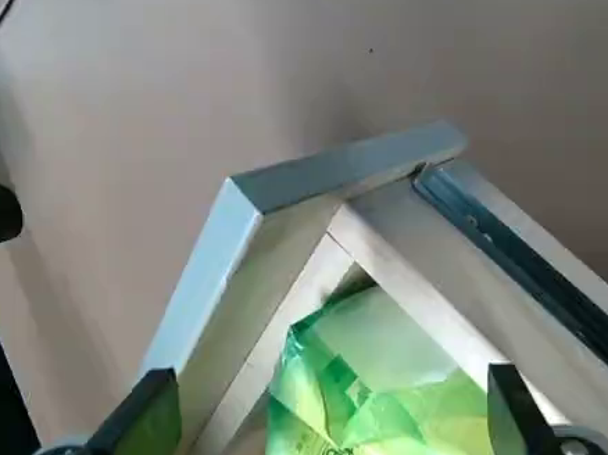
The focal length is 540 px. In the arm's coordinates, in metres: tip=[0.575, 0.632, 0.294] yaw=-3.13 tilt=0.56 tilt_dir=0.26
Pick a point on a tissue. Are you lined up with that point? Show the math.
Tissue: pixel (367, 402)
Spot straight below the gripper: (410, 307)
Offset right in the image ~ -0.004 m
Offset up in the image ~ -0.026 m
Image right, in the arm's axes = (cos(yaw), sin(yaw)) = (cos(-3.13), sin(-3.13)) = (-1.000, -0.012)
Image up, in the arm's axes = (-sin(yaw), cos(yaw)) = (0.012, -1.000)
Move = offset right * image right + offset up * image up = -0.004 * (-1.000, -0.012) + (-0.026) * (0.012, -1.000) = (0.004, 0.026) m
Goal = tip + move = (0.575, 0.632) + (0.004, 0.026) = (0.579, 0.658) m
Distance to move = sqrt(0.004**2 + 0.026**2) = 0.026 m
Lined up (within 0.02 m)? 0.026 >= 0.02, so no
